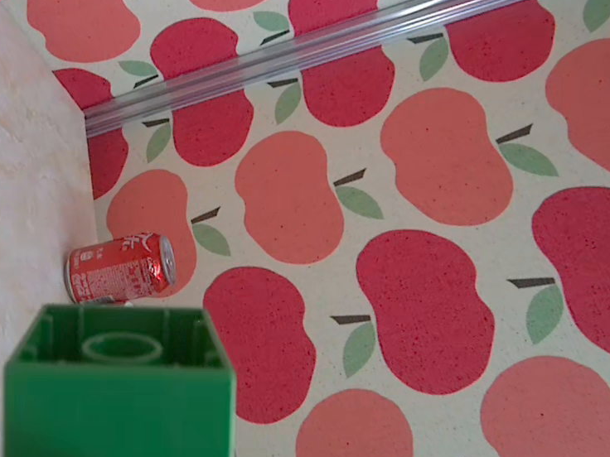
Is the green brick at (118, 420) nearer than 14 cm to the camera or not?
yes

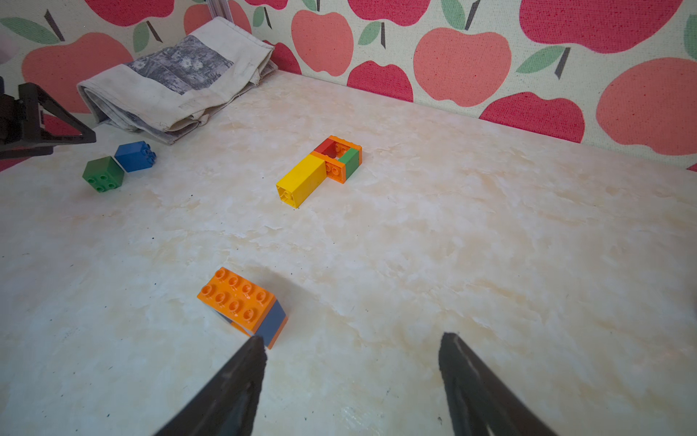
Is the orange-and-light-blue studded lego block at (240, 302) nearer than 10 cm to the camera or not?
no

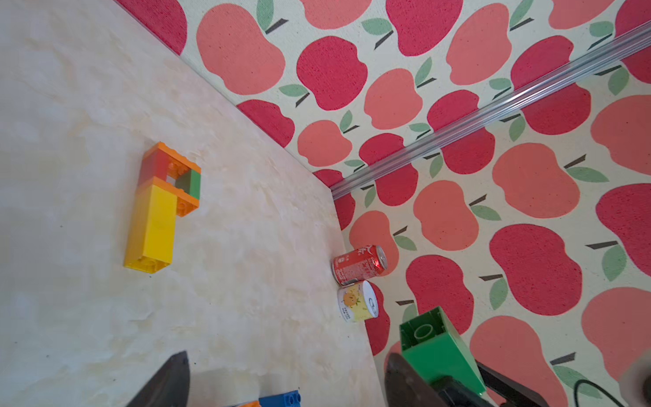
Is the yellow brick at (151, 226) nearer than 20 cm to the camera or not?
no

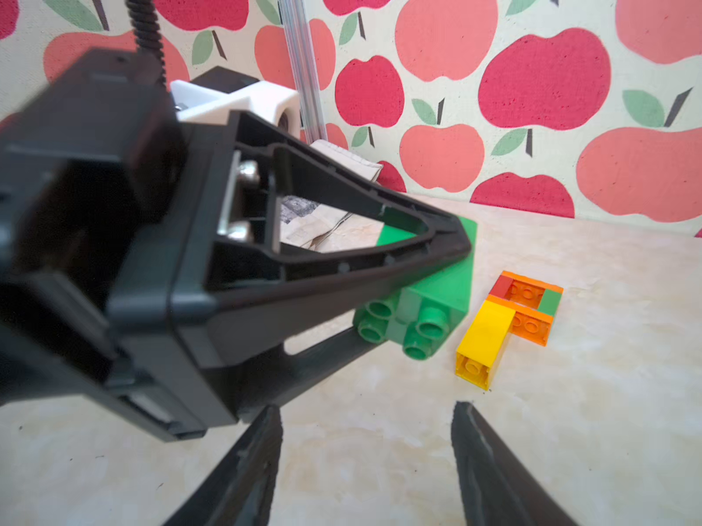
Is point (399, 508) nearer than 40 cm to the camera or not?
yes

